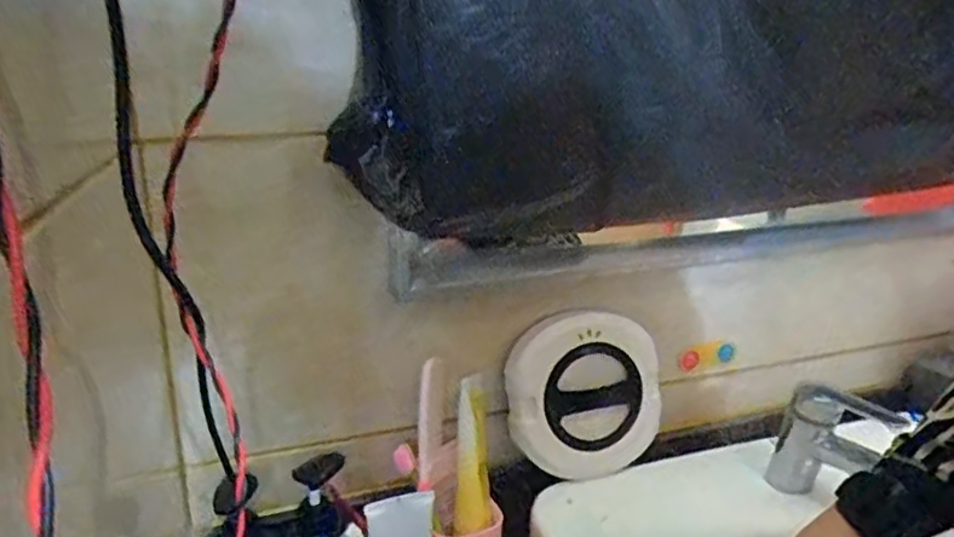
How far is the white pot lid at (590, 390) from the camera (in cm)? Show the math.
Edge pixels: (582, 310), (582, 480)
Real span ≈ 17.4 cm
Span in pixels = 480 - 310 = 170 px
Focal length ≈ 720 px
Depth = focal length · real span / span in pixels = 720 · 17.4 / 170 = 73.7 cm
